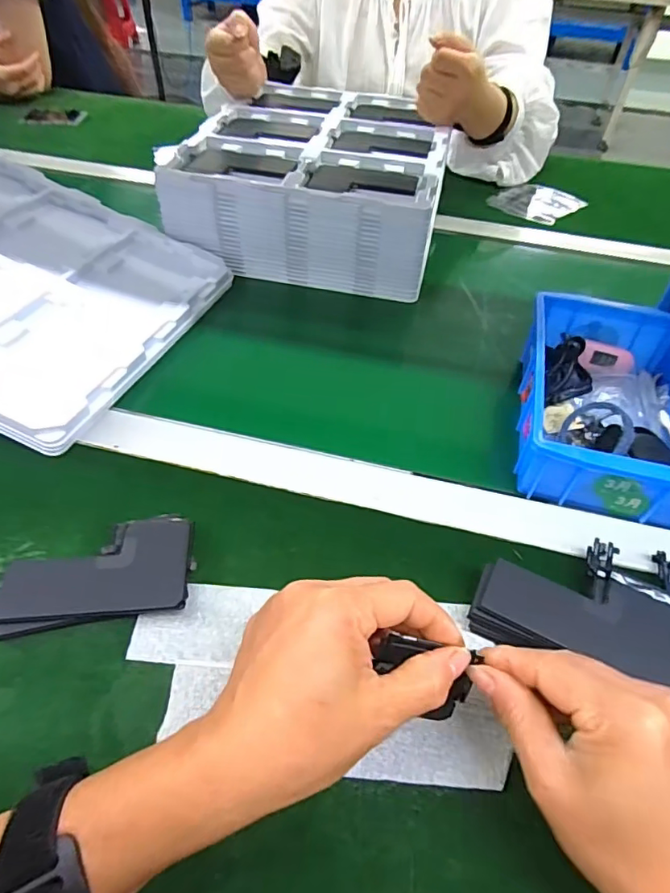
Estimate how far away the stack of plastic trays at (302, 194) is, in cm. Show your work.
Edges: (154, 158), (439, 203)
Actual size ≈ 35.9 cm
Apparent size = √((439 − 154)² + (203 − 158)²) = 289 px
Focal length ≈ 530 px
Depth = focal length × actual size ÷ apparent size = 530 × 35.9 ÷ 289 = 65.8 cm
